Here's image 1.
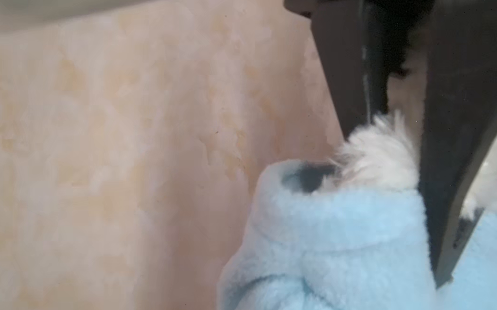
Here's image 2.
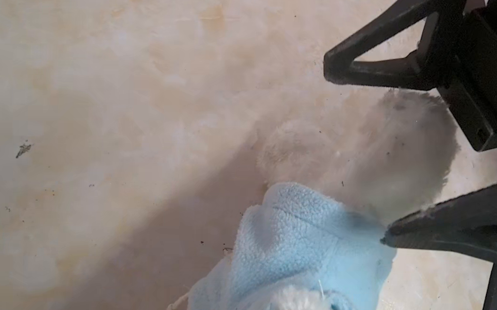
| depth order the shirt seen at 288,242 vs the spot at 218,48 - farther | spot at 218,48 |
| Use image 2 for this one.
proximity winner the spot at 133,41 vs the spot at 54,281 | spot at 54,281 |
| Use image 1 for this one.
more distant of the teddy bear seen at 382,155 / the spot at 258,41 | spot at 258,41 |
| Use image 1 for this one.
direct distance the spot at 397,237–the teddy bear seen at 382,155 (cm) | 2.1 |
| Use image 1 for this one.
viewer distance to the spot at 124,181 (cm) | 30.0 |
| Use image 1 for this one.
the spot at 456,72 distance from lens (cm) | 6.1 |
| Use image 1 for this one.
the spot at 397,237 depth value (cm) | 6.8 |
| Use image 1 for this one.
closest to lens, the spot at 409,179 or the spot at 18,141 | spot at 409,179 |
